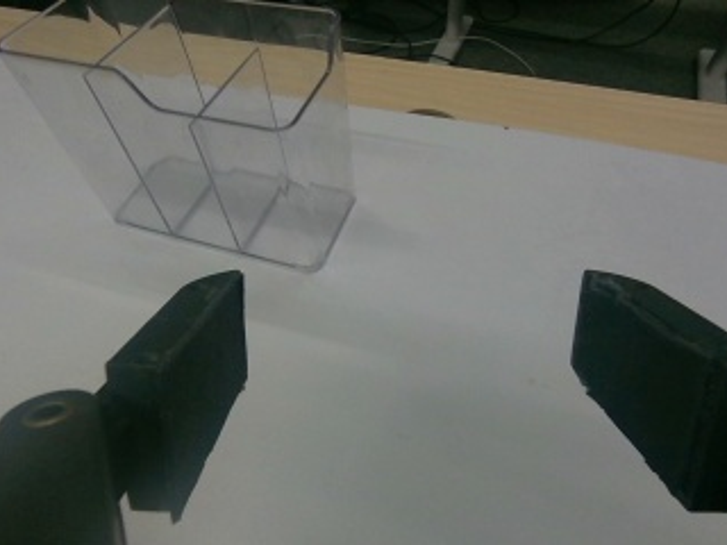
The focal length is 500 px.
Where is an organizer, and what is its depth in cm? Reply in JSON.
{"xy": [187, 91], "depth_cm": 24.6}
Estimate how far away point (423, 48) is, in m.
1.494
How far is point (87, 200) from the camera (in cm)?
28.5
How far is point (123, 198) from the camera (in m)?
0.246
